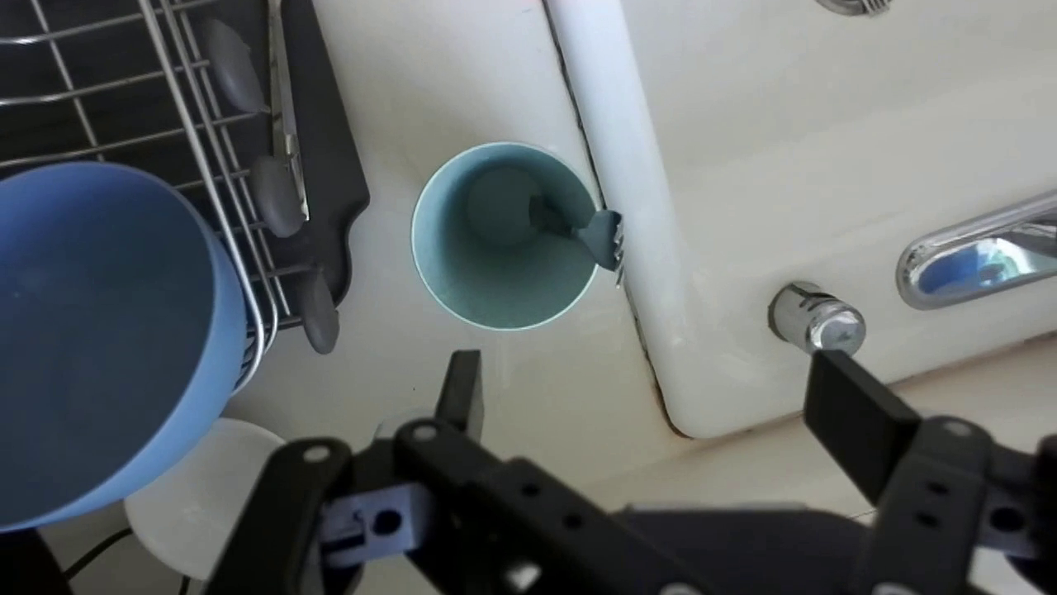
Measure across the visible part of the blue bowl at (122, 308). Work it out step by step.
Physical span ≈ 15.4 cm
Opposite edges: (123, 166), (123, 497)
Apparent span = 497 - 166 = 331 px
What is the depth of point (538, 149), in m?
0.301
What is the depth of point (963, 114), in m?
0.590
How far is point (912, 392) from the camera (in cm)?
46.2
